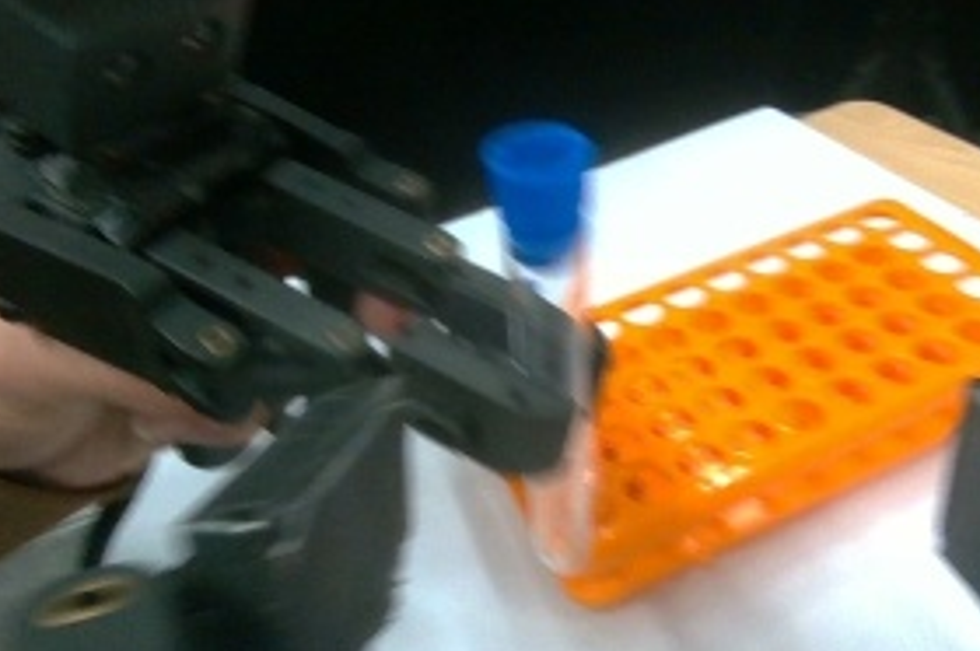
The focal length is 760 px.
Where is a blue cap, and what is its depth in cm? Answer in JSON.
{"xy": [537, 155], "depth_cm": 12.3}
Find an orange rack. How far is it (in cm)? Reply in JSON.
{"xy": [799, 355], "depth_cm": 32.2}
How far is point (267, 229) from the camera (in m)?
0.178
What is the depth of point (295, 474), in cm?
7.2
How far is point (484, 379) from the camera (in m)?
0.143
